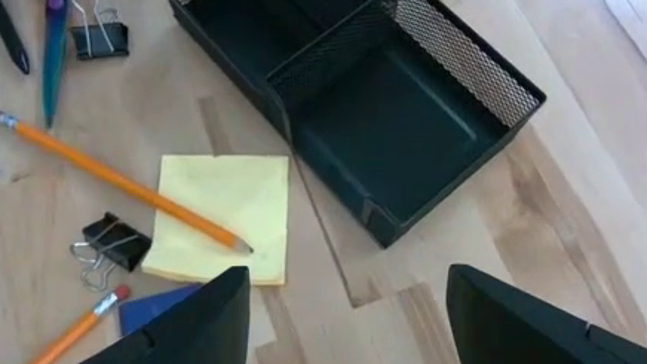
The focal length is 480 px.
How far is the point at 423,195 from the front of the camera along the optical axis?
0.281 m

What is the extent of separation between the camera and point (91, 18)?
327 mm

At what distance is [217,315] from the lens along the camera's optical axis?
0.256 ft

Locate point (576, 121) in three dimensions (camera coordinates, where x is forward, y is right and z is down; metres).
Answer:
(0.298, 0.154, -0.037)

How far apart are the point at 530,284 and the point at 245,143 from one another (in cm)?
18.2

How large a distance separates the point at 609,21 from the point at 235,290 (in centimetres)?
33.3

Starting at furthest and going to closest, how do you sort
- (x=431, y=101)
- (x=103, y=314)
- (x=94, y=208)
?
(x=431, y=101), (x=94, y=208), (x=103, y=314)

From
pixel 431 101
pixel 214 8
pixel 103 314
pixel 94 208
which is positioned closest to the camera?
pixel 103 314

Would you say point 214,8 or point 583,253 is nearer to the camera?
point 583,253

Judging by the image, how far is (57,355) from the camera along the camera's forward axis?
9.85 inches

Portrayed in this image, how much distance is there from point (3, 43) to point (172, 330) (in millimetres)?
334

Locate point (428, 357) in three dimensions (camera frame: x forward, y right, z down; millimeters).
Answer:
(251, 55, 92)

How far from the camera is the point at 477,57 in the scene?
268 mm

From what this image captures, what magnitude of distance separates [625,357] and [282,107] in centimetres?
20.4

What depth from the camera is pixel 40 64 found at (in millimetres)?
315

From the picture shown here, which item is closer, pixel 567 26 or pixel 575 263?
pixel 575 263

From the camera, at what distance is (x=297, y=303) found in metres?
0.261

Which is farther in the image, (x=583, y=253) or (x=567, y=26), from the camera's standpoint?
(x=567, y=26)

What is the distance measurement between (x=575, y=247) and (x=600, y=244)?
1.4 cm

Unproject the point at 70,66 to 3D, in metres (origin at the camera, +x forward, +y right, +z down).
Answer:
(0.314, -0.165, -0.075)

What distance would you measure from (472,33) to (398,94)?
6.0cm

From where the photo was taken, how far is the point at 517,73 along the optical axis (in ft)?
0.818

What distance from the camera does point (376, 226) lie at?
0.840 feet
